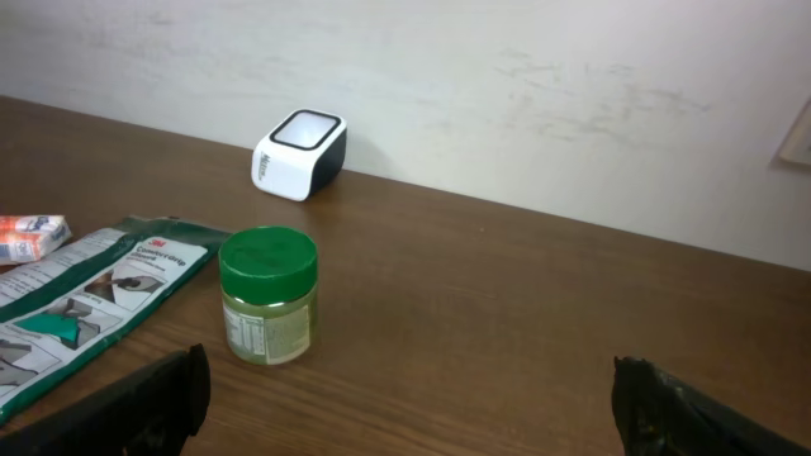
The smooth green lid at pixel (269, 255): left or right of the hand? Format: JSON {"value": "left"}
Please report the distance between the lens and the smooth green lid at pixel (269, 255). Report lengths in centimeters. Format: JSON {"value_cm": 27.9}
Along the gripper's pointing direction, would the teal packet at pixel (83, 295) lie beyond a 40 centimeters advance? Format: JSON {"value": false}
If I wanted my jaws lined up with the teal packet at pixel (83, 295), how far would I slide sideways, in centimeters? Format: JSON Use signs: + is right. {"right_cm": -24.8}
